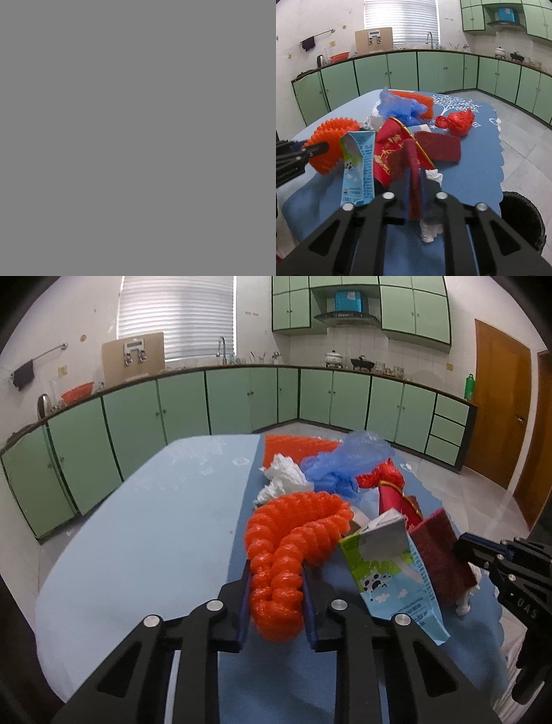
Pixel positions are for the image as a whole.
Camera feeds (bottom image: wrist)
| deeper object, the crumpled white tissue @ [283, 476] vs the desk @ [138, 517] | The desk |
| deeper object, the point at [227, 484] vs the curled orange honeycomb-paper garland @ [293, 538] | The point at [227, 484] |
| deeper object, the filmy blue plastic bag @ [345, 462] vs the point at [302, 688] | The filmy blue plastic bag @ [345, 462] |
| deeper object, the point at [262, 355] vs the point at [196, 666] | The point at [262, 355] |
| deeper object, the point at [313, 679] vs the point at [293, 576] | The point at [313, 679] |
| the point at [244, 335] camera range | 190.8 centimeters |
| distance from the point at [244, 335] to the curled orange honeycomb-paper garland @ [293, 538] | 283.5 centimeters |
